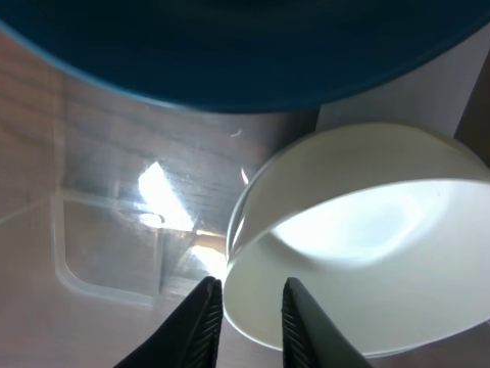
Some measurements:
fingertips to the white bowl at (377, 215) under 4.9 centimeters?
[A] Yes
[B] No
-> B
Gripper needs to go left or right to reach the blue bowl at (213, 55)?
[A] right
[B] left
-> B
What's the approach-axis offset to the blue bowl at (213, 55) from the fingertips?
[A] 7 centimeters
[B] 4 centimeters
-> B
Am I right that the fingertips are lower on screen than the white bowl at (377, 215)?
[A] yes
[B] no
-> A
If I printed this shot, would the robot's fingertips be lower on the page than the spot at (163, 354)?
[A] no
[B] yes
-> A
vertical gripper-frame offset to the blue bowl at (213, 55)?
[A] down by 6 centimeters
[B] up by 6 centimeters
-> B
